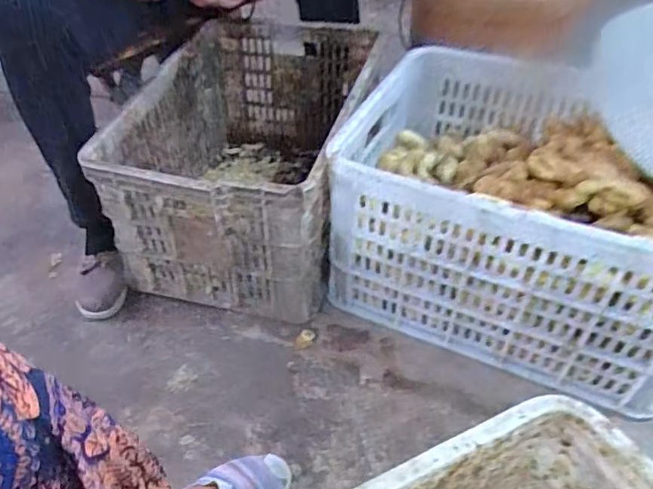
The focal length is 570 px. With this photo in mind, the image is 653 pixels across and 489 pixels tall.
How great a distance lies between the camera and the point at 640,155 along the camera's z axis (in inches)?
32.40

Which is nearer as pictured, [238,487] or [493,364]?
[238,487]

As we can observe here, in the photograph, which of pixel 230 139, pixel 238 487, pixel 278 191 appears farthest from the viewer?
pixel 230 139

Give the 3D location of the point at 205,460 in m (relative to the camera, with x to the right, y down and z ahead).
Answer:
(-0.168, 0.300, 0.752)

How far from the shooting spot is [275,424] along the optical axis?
0.790 m

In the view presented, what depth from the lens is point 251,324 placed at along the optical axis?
0.932m

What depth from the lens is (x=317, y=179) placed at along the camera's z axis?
2.576 ft

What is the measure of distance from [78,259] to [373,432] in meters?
0.576

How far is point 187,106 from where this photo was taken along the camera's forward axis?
1.059 meters

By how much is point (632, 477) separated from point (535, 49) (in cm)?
82.9

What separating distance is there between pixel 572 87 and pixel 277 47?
54.5 cm

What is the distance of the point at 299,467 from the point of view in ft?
2.426

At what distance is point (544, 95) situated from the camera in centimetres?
99.1

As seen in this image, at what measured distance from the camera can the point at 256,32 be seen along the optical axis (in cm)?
117.9

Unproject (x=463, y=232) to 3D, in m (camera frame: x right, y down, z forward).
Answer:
(0.168, -0.010, 0.755)

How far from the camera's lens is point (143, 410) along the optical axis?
806mm

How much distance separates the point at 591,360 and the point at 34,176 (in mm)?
1105

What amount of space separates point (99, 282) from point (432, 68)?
0.654 m

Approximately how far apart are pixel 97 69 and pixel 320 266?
0.557m

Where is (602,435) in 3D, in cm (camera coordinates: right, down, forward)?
(22.7, 16.2, 49.1)

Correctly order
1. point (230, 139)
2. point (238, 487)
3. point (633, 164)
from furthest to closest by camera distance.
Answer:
point (230, 139) → point (633, 164) → point (238, 487)

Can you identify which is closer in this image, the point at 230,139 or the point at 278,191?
the point at 278,191
